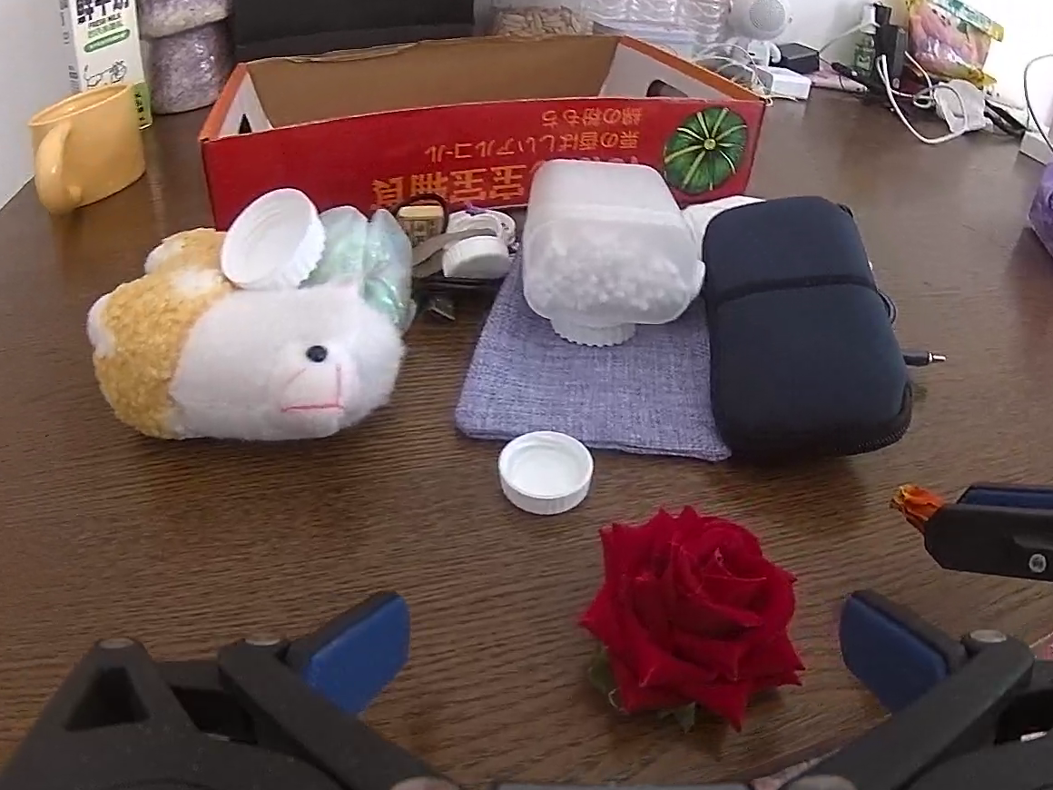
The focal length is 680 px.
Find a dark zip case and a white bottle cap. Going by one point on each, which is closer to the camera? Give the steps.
Dark zip case: pixel (799, 329), depth ≈ 24.4 cm
White bottle cap: pixel (546, 471), depth ≈ 21.5 cm
Depths: 21.5 < 24.4
Closer: white bottle cap
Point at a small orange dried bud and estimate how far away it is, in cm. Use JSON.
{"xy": [914, 501], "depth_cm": 18.8}
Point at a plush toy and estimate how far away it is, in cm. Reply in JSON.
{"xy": [250, 351], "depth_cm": 19.0}
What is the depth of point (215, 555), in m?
0.183
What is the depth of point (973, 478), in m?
0.247
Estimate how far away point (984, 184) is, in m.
0.569
